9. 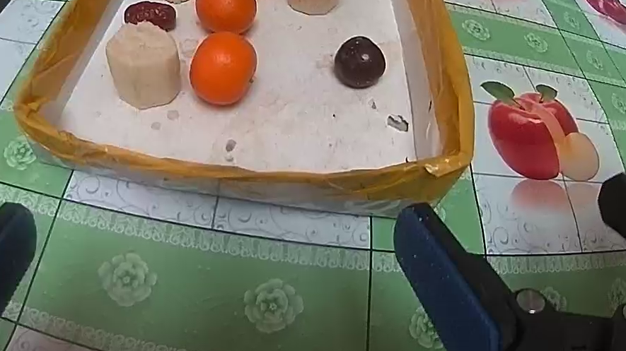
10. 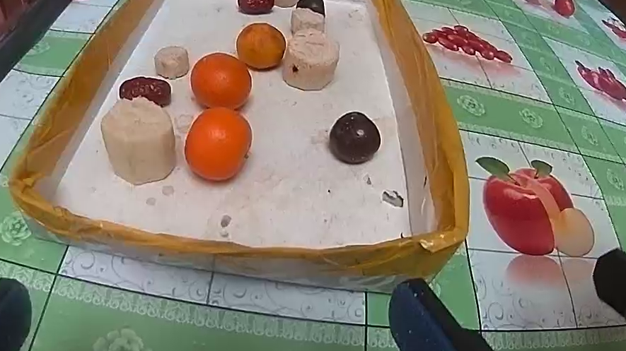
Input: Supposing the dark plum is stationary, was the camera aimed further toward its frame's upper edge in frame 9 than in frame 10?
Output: no
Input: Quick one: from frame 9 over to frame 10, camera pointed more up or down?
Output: up
